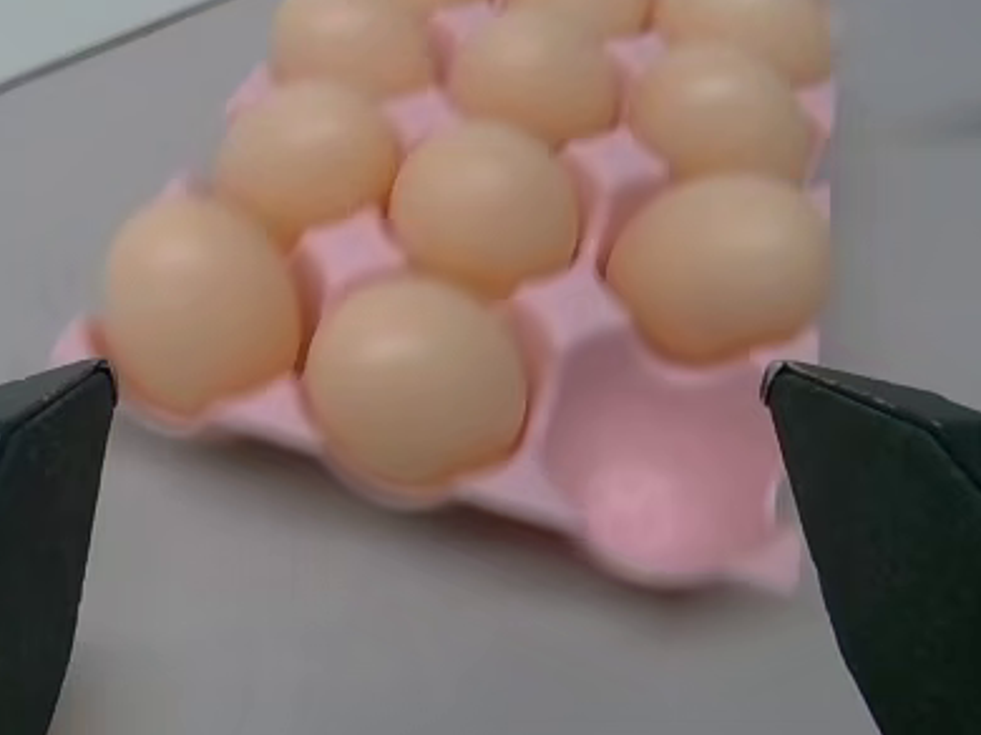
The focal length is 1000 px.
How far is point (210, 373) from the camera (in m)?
0.18
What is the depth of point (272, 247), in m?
0.19
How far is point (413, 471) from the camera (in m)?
0.17
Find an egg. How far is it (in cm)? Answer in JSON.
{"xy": [416, 388], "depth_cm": 16.6}
